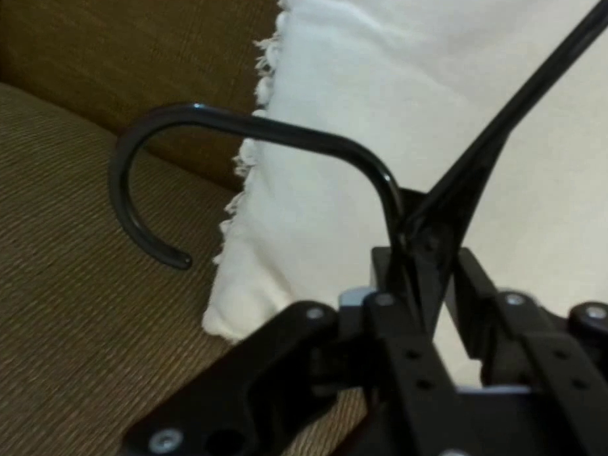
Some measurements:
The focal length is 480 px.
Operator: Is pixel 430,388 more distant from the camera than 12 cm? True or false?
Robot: false
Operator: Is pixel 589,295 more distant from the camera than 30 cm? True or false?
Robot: false
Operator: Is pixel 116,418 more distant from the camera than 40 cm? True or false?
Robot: false
